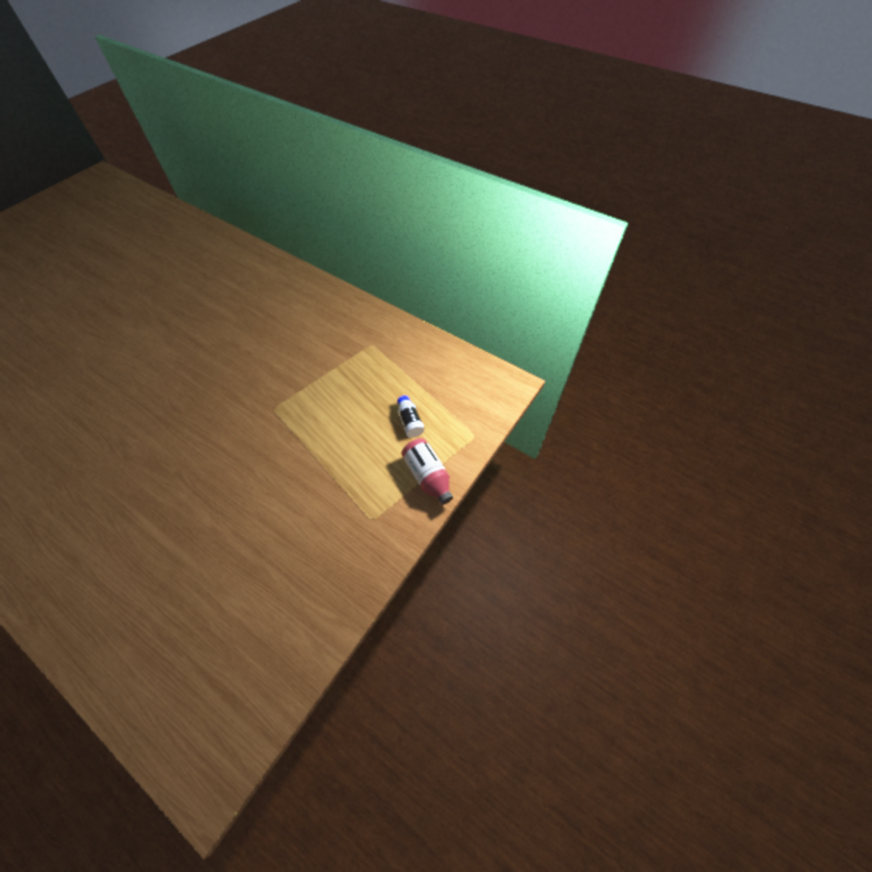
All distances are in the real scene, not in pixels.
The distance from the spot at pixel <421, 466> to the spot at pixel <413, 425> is 4.6 inches.
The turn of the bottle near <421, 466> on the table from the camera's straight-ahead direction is 29°.
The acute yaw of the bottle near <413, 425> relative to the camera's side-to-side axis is 70°.
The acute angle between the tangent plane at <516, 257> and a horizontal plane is 90°.
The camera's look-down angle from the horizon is 59°.
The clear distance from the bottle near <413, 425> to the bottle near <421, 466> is 1.5 inches.
